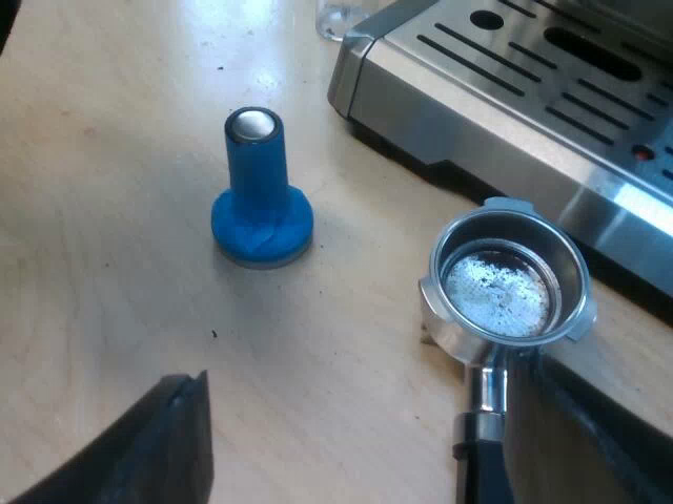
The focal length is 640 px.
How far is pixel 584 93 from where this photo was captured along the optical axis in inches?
12.59

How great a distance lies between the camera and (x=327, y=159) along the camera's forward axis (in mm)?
361

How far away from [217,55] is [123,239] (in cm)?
15.5

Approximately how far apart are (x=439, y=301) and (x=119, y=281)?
157 mm

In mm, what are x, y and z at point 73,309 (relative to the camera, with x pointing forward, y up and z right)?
(294, -21, -124)

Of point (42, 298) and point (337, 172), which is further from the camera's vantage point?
point (337, 172)

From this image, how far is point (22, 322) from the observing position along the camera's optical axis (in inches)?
11.33

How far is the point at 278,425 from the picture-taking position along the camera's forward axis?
26.6 cm

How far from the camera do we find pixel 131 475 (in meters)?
0.079

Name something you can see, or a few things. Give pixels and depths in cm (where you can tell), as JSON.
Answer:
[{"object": "tamper", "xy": [261, 194], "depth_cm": 28.8}, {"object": "clear measuring glass", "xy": [337, 16]}]

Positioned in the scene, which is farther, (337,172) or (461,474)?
(337,172)

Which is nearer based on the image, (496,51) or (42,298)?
(42,298)

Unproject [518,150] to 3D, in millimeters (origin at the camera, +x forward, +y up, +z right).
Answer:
(301, 53, 81)

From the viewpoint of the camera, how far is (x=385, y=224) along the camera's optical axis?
1.099 feet

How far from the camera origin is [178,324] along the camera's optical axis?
11.49 inches

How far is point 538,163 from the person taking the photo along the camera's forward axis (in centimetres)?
29.7

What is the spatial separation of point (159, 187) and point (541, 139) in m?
0.194

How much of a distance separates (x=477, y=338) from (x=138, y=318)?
0.154 m
